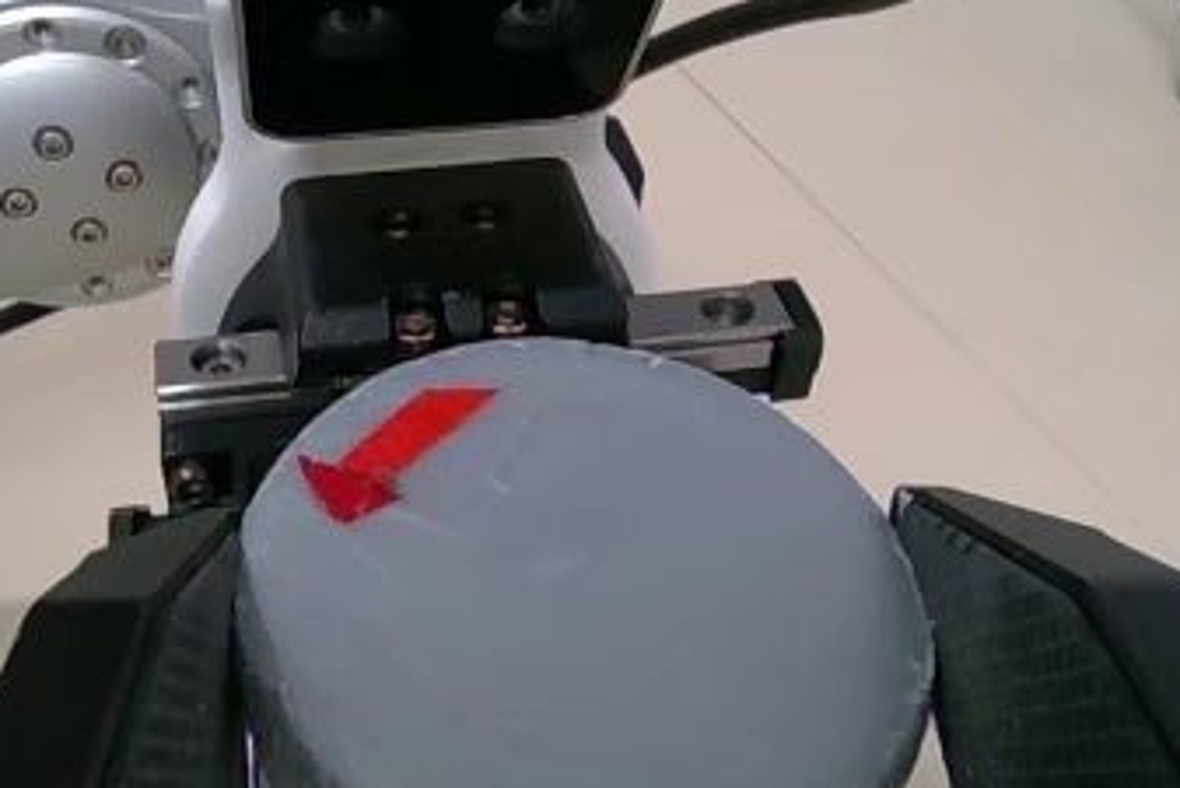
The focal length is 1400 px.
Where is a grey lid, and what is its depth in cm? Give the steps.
Location: (590, 702)
Opposite edges: (243, 651), (929, 651)
Apparent size = 929 − 243 = 686 px
Actual size ≈ 4.5 cm
Depth = focal length × actual size ÷ apparent size = 1400 × 4.5 ÷ 686 = 9.2 cm
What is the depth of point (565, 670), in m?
0.087
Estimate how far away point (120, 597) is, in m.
0.081
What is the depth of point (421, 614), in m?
0.090
